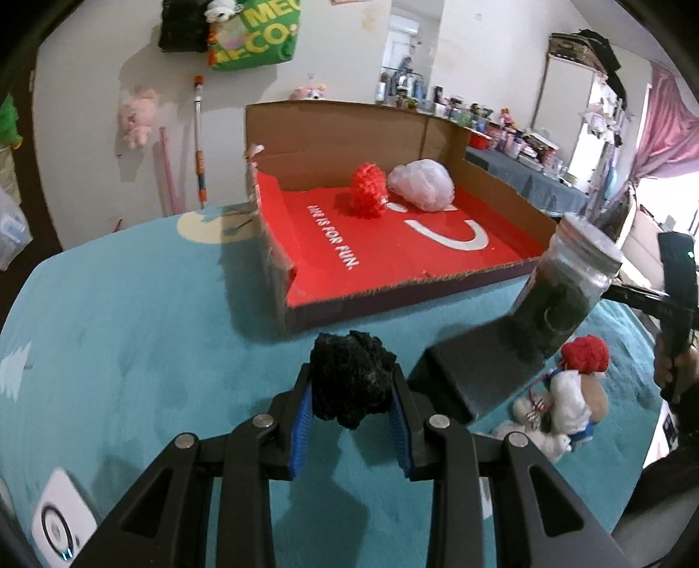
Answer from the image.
> How far away does the black pouf @ column 349, row 375 sit from the point where this was shot? Reply in plain English.
Roughly 9.9 cm from the viewpoint.
> Checking: how far is pixel column 523, row 267 from my camera right now? Reply in plain English.
25.2 cm, roughly.
> Is pixel column 339, row 168 more remote from the camera than pixel column 344, row 405? Answer yes or no.
Yes
